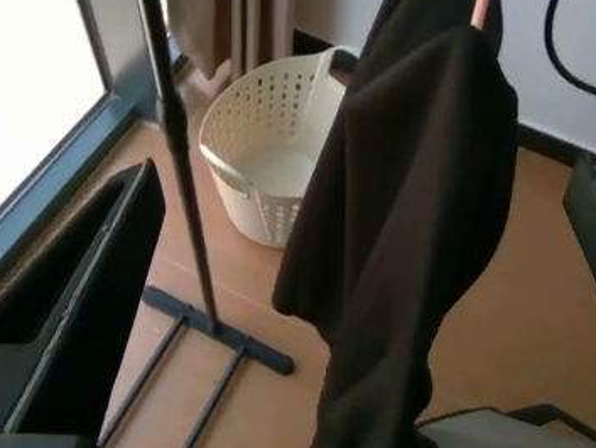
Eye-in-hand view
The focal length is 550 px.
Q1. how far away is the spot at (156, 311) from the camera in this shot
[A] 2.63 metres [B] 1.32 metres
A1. B

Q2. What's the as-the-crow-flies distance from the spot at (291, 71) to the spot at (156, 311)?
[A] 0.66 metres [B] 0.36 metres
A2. A

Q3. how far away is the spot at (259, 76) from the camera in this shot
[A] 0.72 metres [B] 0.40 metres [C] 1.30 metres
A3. C

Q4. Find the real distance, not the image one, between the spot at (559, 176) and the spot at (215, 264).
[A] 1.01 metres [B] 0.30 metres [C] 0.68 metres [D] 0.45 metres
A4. A

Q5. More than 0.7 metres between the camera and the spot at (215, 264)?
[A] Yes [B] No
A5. A

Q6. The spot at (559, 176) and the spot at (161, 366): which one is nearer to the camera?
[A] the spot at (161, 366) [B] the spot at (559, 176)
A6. A

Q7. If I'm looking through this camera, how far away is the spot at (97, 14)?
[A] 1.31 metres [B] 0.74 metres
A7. A

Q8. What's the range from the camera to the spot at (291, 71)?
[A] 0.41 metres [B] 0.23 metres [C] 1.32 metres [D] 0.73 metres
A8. C

